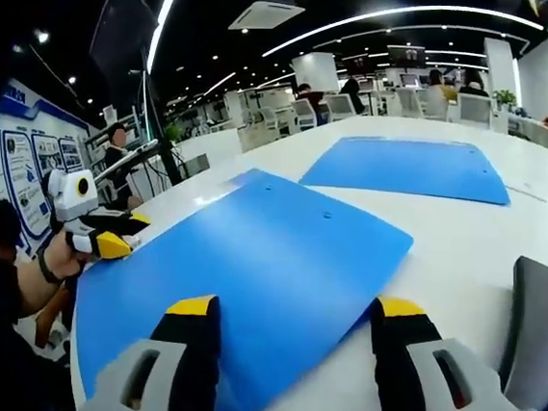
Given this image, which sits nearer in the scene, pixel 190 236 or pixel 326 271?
pixel 326 271

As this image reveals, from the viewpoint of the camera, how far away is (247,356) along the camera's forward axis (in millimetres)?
92

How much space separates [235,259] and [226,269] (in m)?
0.012

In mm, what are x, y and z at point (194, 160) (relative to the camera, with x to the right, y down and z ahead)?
(-778, -435, 1829)

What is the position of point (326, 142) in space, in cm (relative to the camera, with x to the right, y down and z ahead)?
(14.1, -17.0, 51.9)

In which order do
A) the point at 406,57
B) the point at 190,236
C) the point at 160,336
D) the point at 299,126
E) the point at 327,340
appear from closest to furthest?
the point at 160,336, the point at 327,340, the point at 190,236, the point at 406,57, the point at 299,126

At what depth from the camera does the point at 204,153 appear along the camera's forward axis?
1.925 metres

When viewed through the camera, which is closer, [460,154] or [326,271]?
[326,271]

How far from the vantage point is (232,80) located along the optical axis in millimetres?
5301

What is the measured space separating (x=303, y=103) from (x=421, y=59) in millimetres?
2176

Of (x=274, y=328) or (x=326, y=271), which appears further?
(x=326, y=271)

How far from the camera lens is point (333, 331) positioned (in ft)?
0.307

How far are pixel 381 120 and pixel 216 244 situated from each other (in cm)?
82.3

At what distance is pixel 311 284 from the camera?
4.86 inches

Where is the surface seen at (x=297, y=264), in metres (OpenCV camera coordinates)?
(0.016, 0.042, 0.141)

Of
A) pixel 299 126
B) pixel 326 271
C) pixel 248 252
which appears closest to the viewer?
pixel 326 271

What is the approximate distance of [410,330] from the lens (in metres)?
0.061

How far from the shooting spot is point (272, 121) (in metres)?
4.676

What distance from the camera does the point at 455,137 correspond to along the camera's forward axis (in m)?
0.380

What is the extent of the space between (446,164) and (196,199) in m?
0.456

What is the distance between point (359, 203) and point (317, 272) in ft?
0.437

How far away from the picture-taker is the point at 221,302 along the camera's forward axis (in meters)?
0.126

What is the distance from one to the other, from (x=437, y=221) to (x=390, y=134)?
42.5cm
